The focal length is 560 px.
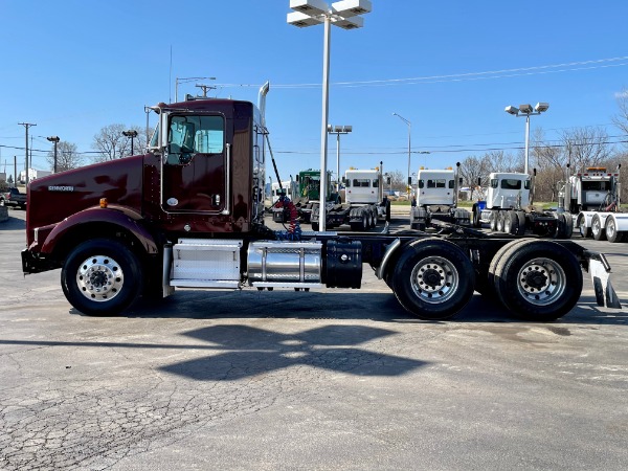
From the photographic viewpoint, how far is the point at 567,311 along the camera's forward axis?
8.23 m

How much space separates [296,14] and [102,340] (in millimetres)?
9940

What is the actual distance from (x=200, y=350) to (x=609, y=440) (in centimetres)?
416

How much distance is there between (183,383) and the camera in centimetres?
525

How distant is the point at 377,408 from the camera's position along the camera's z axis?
468 cm

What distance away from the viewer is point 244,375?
5.51m

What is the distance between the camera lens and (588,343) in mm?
7016

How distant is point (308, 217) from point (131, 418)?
79.7 feet

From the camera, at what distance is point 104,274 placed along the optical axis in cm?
805

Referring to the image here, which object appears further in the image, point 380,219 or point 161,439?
point 380,219

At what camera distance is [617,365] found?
19.9ft

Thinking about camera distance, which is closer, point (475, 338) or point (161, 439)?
point (161, 439)

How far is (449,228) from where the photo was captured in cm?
902

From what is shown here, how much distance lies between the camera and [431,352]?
6488mm

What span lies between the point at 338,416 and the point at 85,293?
5.03 m

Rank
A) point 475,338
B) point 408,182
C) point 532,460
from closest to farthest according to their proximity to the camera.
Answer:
point 532,460 < point 475,338 < point 408,182

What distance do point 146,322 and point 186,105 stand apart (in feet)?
10.5

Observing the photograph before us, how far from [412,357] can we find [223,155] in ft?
13.4

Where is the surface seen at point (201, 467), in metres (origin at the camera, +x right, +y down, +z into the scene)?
(-0.73, 1.50, 3.62)

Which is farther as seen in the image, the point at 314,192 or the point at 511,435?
the point at 314,192

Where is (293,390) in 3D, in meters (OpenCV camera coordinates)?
(-0.19, 1.41, 5.10)

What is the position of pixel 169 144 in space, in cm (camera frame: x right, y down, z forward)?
(-214, -134, 827)

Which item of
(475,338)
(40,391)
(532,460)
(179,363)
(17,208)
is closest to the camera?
(532,460)
